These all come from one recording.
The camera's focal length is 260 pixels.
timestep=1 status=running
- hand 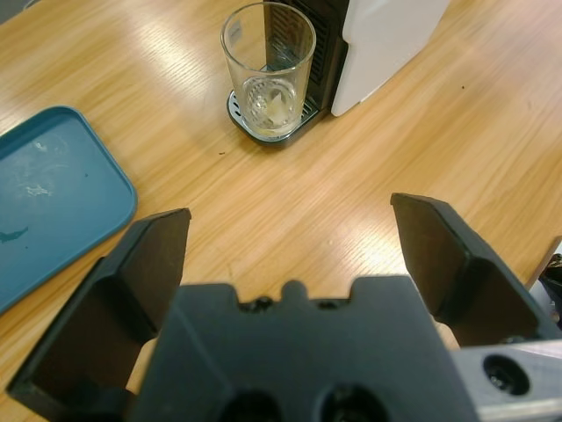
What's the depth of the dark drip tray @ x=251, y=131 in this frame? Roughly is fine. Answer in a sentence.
The range from the camera to the dark drip tray @ x=251, y=131 is 11 inches.

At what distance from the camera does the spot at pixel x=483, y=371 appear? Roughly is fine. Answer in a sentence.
The distance from the camera to the spot at pixel x=483, y=371 is 2 inches.

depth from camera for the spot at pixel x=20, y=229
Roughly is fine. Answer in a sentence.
Looking through the camera, the spot at pixel x=20, y=229 is about 10 inches away.

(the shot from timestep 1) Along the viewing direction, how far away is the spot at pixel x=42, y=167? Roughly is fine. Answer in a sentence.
Looking through the camera, the spot at pixel x=42, y=167 is about 11 inches away.

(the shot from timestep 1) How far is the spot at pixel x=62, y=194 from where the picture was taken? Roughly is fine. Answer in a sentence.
In camera coordinates, the spot at pixel x=62, y=194 has a depth of 11 inches.

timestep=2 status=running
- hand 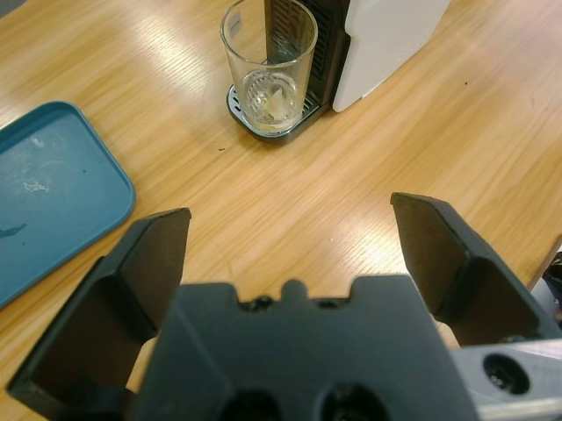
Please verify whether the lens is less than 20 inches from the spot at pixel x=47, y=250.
yep

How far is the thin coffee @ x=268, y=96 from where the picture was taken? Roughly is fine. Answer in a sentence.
The camera is separated from the thin coffee @ x=268, y=96 by 9 inches.

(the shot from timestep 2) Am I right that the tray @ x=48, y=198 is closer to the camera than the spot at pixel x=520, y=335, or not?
nope

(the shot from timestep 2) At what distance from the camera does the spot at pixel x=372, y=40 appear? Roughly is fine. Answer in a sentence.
Measured from the camera, the spot at pixel x=372, y=40 is 9 inches away.

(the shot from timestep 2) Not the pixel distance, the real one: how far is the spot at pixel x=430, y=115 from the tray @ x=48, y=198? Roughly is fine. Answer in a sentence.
distance from the spot at pixel x=430, y=115 to the tray @ x=48, y=198 is roughly 17 inches

